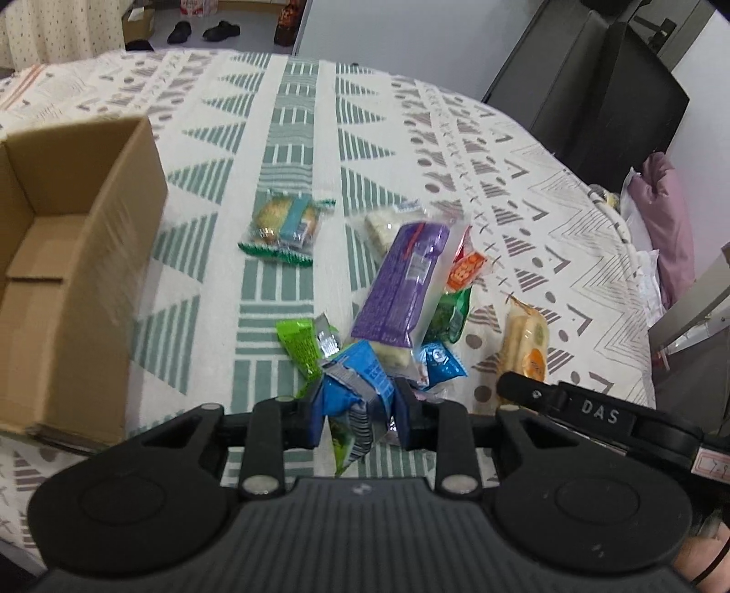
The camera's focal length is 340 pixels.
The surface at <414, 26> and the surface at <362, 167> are 126.6 centimeters apart.
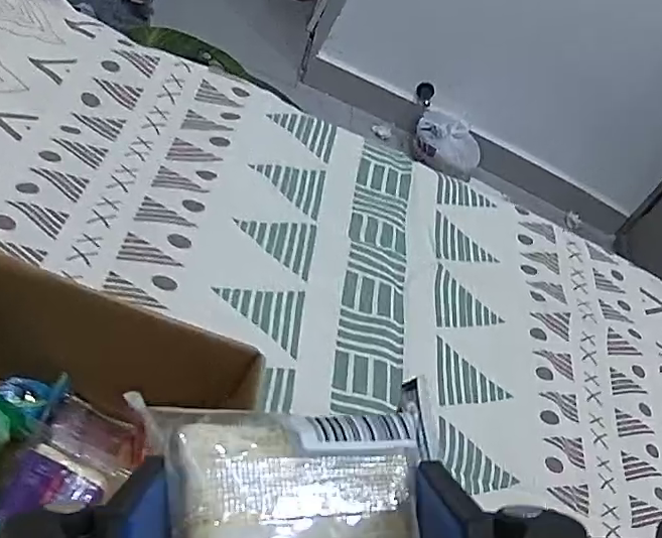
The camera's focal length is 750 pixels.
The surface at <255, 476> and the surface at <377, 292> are 47.2 centimeters apart.
